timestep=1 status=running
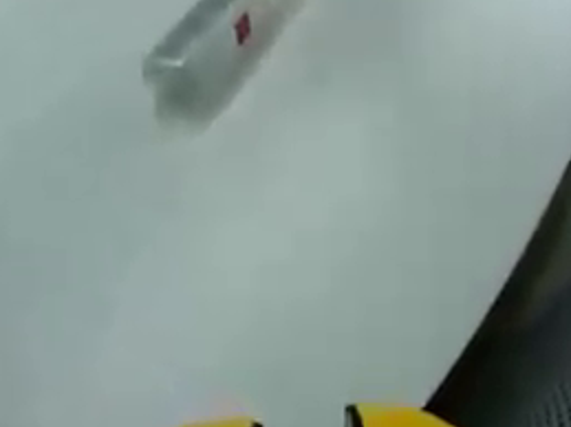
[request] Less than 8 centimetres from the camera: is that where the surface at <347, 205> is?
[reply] no
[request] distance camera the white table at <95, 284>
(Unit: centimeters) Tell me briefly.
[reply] The camera is 17.6 centimetres from the white table at <95, 284>.
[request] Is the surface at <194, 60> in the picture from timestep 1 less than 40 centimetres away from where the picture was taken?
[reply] yes
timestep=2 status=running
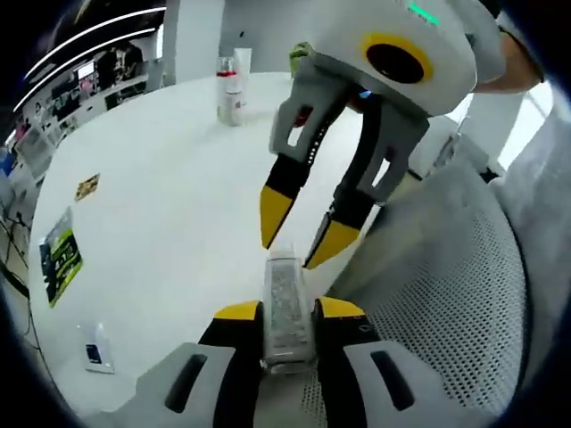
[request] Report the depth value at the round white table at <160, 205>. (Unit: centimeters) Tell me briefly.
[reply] Approximately 21.4 centimetres.
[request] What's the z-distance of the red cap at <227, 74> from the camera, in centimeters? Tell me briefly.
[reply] The red cap at <227, 74> sits about 30.7 centimetres away.
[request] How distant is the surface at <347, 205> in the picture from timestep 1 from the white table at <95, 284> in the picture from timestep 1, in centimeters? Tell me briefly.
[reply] Around 10.6 centimetres.
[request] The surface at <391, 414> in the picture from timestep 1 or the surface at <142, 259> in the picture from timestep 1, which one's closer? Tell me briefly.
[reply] It's the surface at <391, 414> in the picture from timestep 1.
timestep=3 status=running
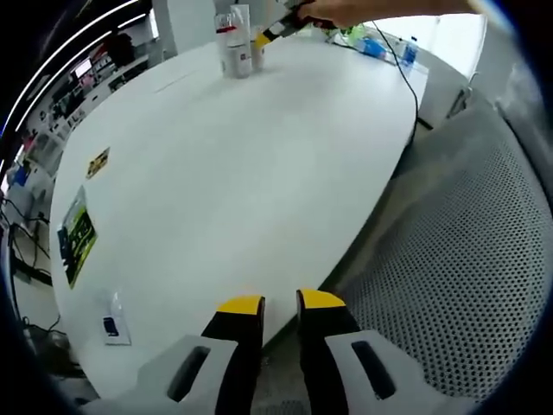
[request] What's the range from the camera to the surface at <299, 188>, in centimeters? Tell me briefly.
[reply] Its depth is about 18.0 centimetres.
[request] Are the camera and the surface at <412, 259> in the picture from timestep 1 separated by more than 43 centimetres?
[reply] no
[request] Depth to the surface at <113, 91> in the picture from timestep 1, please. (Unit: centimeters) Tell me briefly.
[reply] Its depth is about 23.5 centimetres.
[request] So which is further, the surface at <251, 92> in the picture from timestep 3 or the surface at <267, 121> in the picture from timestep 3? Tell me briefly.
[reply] That would be the surface at <251, 92> in the picture from timestep 3.
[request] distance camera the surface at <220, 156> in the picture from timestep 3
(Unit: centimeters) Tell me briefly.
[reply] It's about 20.3 centimetres away.
